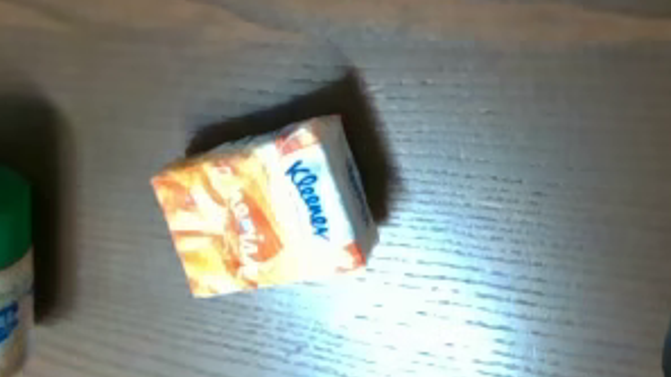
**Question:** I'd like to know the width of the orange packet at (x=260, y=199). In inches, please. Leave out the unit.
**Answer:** 2.0

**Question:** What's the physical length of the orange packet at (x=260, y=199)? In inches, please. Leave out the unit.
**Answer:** 2.9

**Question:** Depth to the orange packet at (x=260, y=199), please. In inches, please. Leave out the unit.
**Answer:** 10.1

